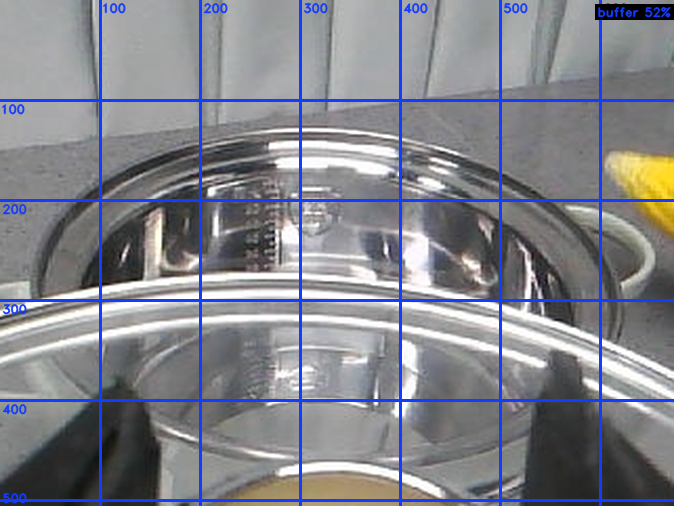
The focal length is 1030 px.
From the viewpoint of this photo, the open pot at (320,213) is 0.525 meters away.
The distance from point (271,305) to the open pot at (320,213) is 0.323 meters.
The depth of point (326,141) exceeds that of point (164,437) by 0.239 meters.
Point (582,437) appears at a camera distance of 0.109 meters.
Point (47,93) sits 0.753 meters from the camera.
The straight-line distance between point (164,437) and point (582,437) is 0.186 meters.
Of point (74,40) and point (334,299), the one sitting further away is point (74,40).
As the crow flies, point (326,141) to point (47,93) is 0.318 meters.
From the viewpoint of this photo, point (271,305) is 0.204 meters away.
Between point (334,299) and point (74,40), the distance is 0.589 meters.
